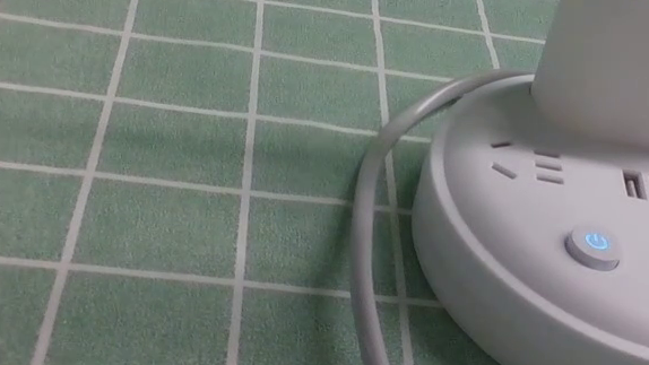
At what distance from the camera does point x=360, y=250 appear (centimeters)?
30.5
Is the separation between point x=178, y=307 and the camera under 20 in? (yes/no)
Yes
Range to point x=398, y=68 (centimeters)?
39.8
